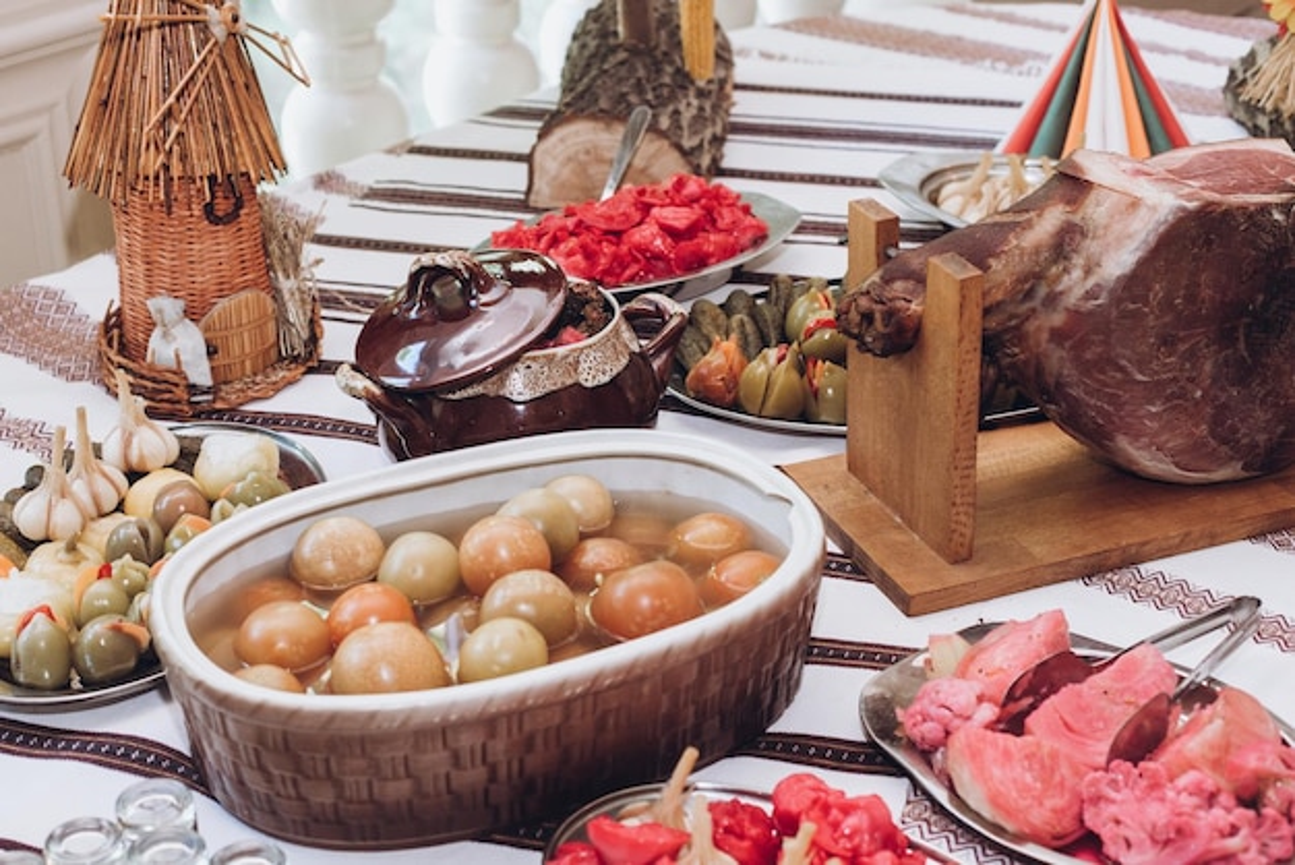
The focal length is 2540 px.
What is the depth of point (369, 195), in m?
2.45
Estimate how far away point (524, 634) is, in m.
1.42
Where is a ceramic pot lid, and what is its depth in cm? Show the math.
Location: (460, 317)
Edge pixels: (356, 365), (563, 274)
Size in pixels = sqrt((563 - 356)**2 + (365 - 274)**2) = 226 px
Actual size ~ 15.0 cm
Depth = focal length * actual size / size in pixels = 2540 * 15.0 / 226 = 168.6 cm
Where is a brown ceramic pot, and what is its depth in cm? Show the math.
Location: (495, 359)
Edge pixels: (338, 371), (673, 350)
Size in pixels = sqrt((673 - 338)**2 + (371 - 350)**2) = 336 px
Actual size ~ 22.3 cm
Depth = focal length * actual size / size in pixels = 2540 * 22.3 / 336 = 168.6 cm
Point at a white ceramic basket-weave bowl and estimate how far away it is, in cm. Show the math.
Location: (499, 717)
Edge pixels: (189, 729), (816, 586)
Size in pixels = sqrt((816 - 189)**2 + (729 - 586)**2) = 643 px
Actual size ~ 35.6 cm
Depth = focal length * actual size / size in pixels = 2540 * 35.6 / 643 = 140.6 cm
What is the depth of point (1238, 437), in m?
1.71
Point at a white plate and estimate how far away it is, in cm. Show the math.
Location: (725, 267)
Edge pixels: (476, 251), (799, 222)
Size in pixels = sqrt((799 - 476)**2 + (251 - 222)**2) = 324 px
Actual size ~ 28.2 cm
Depth = focal length * actual size / size in pixels = 2540 * 28.2 / 324 = 221.1 cm
